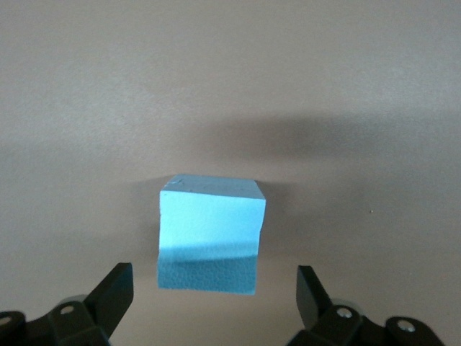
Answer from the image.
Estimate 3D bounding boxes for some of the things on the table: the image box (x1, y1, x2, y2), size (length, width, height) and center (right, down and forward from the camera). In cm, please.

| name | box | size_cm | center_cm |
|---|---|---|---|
| blue foam block | [158, 174, 266, 294] | [6.1, 5.7, 6.0] | [-1.2, 3.5, 18.9] |

